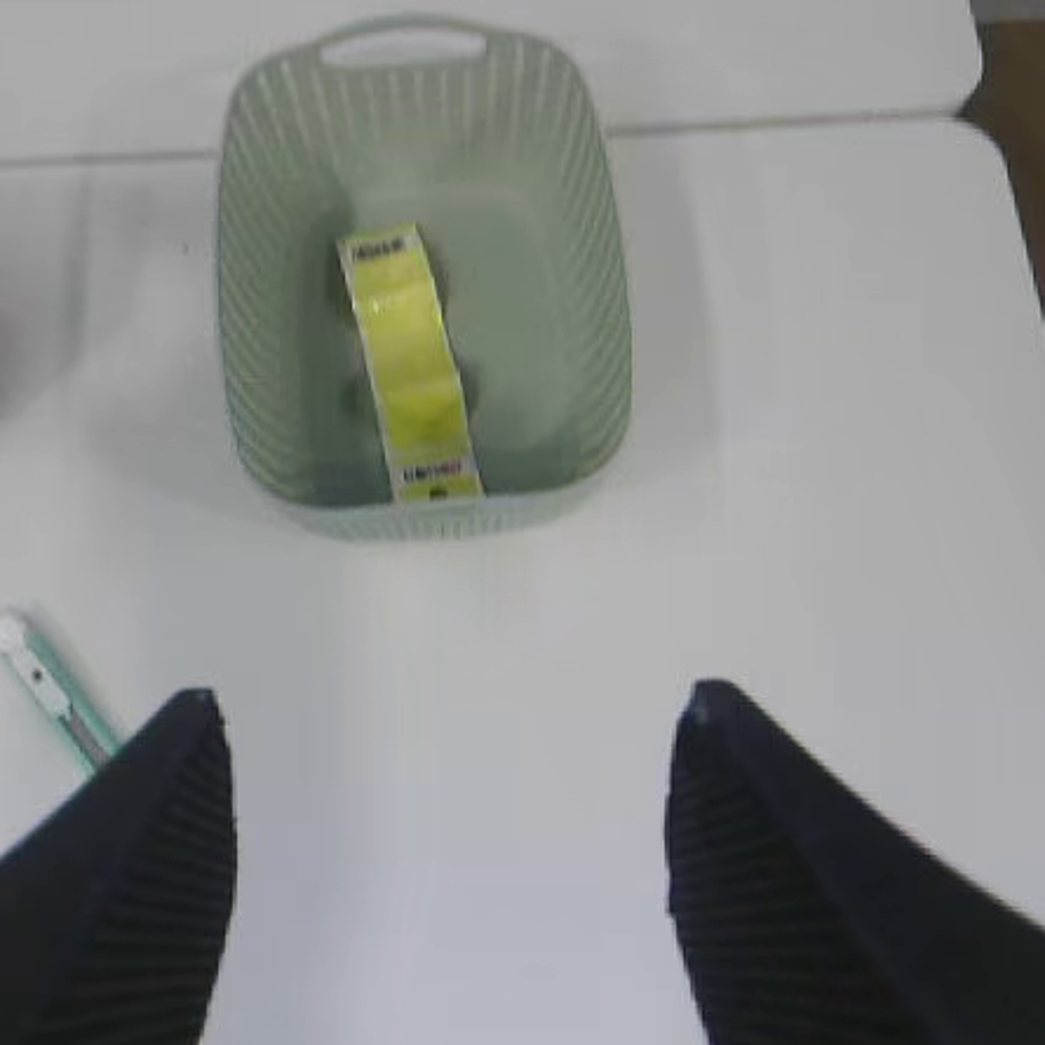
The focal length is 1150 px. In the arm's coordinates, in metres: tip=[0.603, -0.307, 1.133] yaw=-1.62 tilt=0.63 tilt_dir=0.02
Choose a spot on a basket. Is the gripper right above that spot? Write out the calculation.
Basket: at (466, 139)
Spot straight below the gripper: (470, 717)
Gap right in the picture ≈ 0.001 m
Gap up in the picture ≈ 0.259 m
Picture right, in the arm's axes = (cos(yaw), sin(yaw)) = (cos(-1.62), sin(-1.62)) = (-0.049, -0.999)
Picture up, in the arm's axes = (-sin(yaw), cos(yaw)) = (0.999, -0.049)
Move = gap right × picture right + gap up × picture up = 0.001 × (-0.049, -0.999) + 0.259 × (0.999, -0.049) = (0.259, -0.014) m
New position = tip + move = (0.603, -0.307) + (0.259, -0.014) = (0.862, -0.321) m
Distance to move = √(0.259² + (-0.014)²) = 0.259 m
Lined up (within 0.02 m)? 0.259 ≥ 0.02, so no
